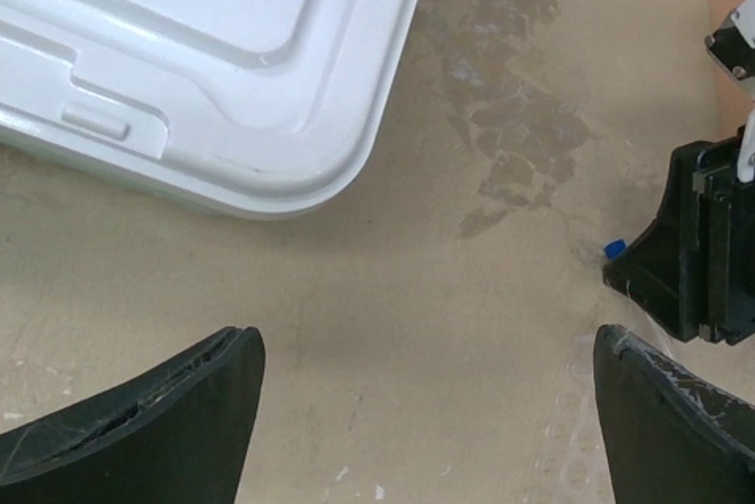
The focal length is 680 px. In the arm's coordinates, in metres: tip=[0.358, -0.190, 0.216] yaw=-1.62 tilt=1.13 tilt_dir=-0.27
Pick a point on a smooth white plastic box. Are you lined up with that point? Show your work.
Smooth white plastic box: pixel (146, 26)
Going straight down, the gripper lands at: (266, 373)
Gap right in the picture ≈ -0.064 m
Gap up in the picture ≈ 0.085 m
Picture right, in the arm's axes = (cos(yaw), sin(yaw)) = (cos(-1.62), sin(-1.62)) = (-0.049, -0.999)
Picture up, in the arm's axes = (-sin(yaw), cos(yaw)) = (0.999, -0.049)
Move = gap right × picture right + gap up × picture up = -0.064 × (-0.049, -0.999) + 0.085 × (0.999, -0.049) = (0.088, 0.060) m
New position = tip + move = (0.358, -0.190) + (0.088, 0.060) = (0.446, -0.130) m
Distance to move = √(0.088² + 0.060²) = 0.107 m
Lined up (within 0.02 m)? 0.107 ≥ 0.02, so no
